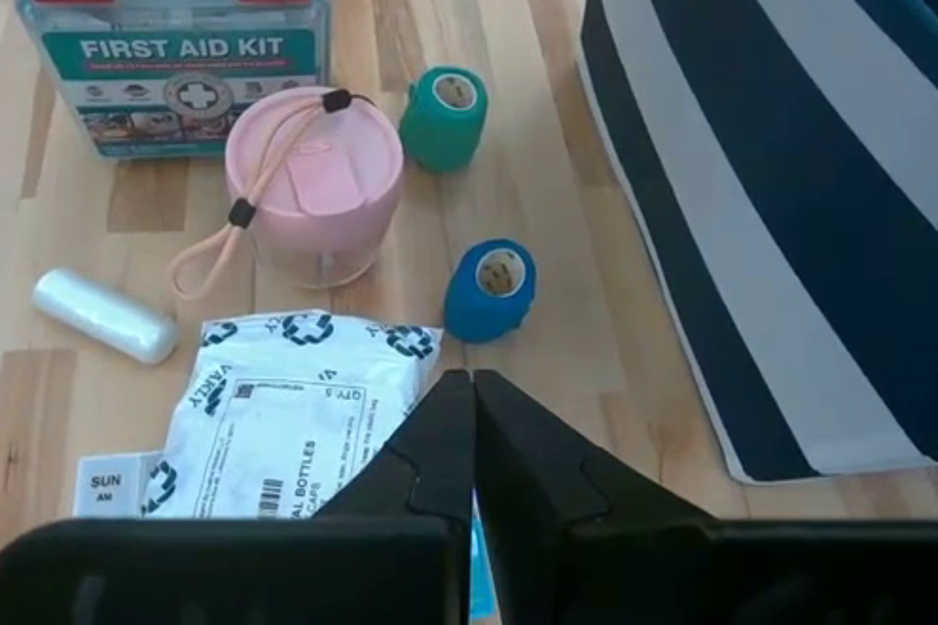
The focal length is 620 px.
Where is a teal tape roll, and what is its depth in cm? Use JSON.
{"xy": [444, 118], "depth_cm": 38.3}
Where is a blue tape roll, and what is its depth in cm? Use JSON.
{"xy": [489, 288], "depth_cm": 34.5}
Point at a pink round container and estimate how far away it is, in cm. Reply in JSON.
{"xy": [315, 169], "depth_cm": 30.5}
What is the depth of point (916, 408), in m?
0.200
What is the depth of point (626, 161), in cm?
41.2
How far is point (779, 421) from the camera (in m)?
0.282
